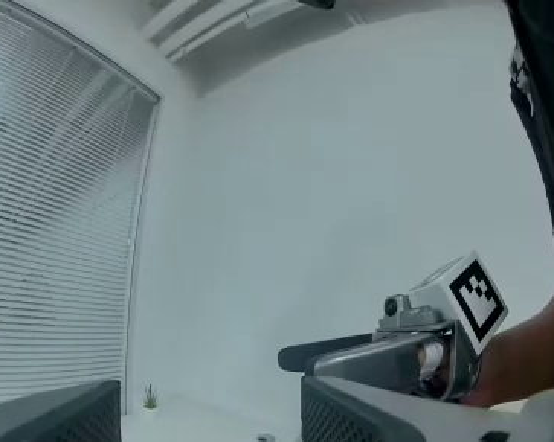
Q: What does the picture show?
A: A gripper's jaws are in the foreground of a pale room, with another hand-held device carrying a black-and-white marker on the right.
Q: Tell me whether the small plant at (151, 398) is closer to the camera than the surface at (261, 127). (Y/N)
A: Y
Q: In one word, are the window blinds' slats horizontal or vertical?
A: Horizontal
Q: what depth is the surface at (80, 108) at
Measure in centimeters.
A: approx. 74 cm
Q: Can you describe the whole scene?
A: The view looks across a white surface towards a plain pale wall, with a blind-covered window on the left and a small green plant near the bottom. Dark gripper jaws show at the bottom edge. On the right, an arm reaches in with a grey and black device that has a white cube with a black-and-white square marker on it.
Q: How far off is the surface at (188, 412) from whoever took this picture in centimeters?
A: approx. 70 cm
